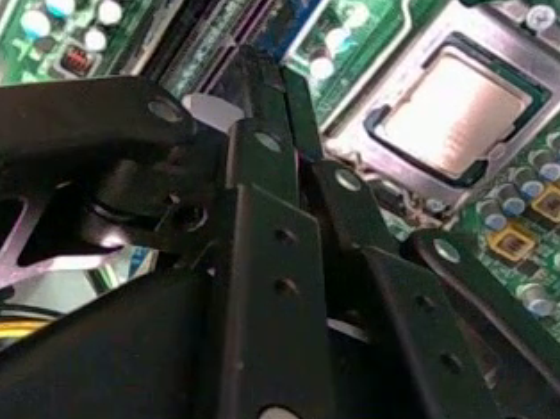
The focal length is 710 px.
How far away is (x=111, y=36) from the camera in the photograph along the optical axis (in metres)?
0.182

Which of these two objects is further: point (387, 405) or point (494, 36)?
point (494, 36)

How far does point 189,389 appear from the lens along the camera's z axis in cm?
7.6

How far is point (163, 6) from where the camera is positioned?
0.172 m

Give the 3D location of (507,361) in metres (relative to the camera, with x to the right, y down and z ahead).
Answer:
(0.034, 0.023, 0.113)

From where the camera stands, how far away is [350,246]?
0.114 m

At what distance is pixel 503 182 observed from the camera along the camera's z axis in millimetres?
215

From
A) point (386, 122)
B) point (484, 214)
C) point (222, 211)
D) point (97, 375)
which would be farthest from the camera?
point (484, 214)

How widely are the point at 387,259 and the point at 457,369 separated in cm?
2.1

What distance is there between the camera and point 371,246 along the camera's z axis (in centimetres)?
11.8

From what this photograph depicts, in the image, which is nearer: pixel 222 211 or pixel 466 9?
pixel 222 211

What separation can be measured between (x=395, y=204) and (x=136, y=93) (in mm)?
119

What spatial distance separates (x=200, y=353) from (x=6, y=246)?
1.60 inches

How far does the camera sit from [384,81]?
0.638 ft

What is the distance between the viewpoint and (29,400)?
0.065 m

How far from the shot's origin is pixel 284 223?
10.0 centimetres

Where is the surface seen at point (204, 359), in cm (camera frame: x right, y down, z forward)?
(-0.8, 1.6, 7.9)

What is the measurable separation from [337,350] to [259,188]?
0.028 m

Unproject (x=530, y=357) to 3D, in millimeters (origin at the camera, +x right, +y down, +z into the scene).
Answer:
(37, 22, 111)

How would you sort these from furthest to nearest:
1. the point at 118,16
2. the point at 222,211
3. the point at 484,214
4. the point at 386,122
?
the point at 484,214
the point at 386,122
the point at 118,16
the point at 222,211

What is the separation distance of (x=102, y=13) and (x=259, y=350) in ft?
0.408

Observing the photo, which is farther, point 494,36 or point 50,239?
point 494,36

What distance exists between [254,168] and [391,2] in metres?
0.089
